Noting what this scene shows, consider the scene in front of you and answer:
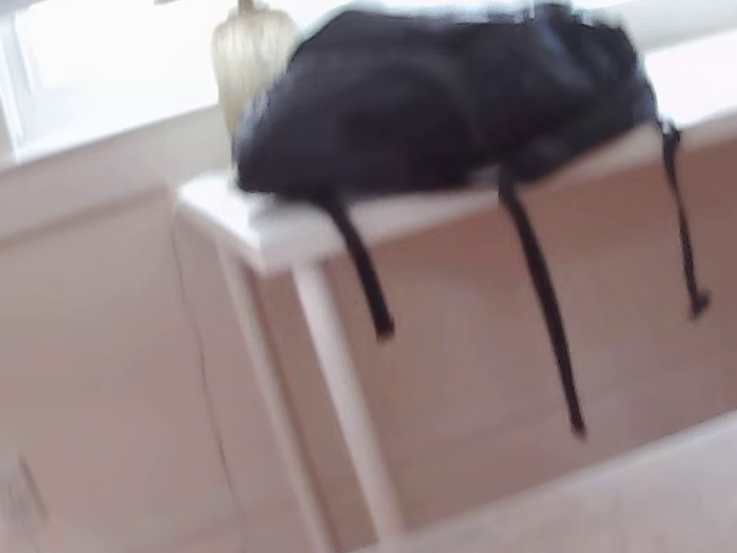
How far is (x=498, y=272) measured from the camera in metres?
1.996

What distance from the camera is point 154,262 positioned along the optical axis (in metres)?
1.905

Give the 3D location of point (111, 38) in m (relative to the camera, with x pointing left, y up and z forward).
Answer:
(0.361, 0.330, 1.873)

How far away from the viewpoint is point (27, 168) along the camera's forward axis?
6.009 ft

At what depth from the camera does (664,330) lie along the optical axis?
2142 millimetres

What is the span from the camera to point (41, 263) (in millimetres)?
1863

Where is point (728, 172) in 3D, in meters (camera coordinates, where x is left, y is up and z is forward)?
(-0.554, 0.165, 2.110)

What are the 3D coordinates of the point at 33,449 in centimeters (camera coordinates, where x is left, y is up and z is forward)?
(48.1, -24.1, 191.4)

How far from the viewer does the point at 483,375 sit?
6.662 feet

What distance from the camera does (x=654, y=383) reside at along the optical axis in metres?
2.162

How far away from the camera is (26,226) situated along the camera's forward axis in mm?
1846

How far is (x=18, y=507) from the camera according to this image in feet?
6.311
